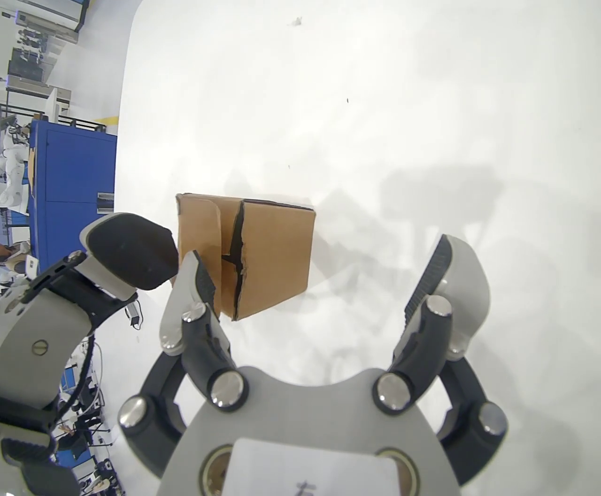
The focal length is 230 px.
The estimated depth of the surface at (464,335) from the camera is 7.3 cm.
The surface at (321,36) has a depth from the camera of 19.3 cm.
The surface at (500,244) lies at roughly 13.3 cm from the camera.
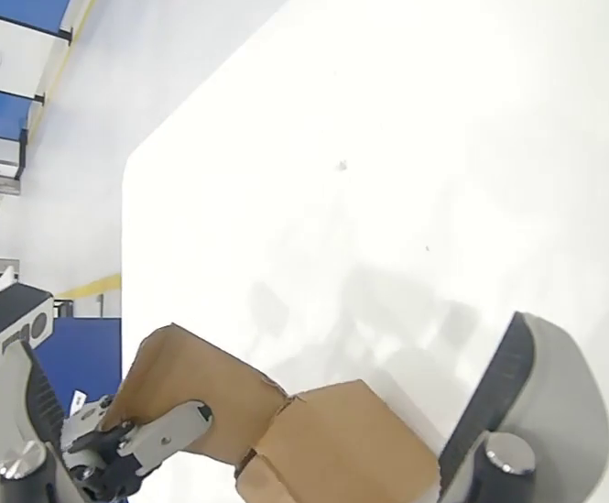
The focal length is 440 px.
The estimated depth of the surface at (514,104) from the camera is 27.8 cm.
The surface at (373,259) has a depth from the camera of 33.6 cm.
The surface at (334,352) lies at roughly 34.9 cm from the camera.
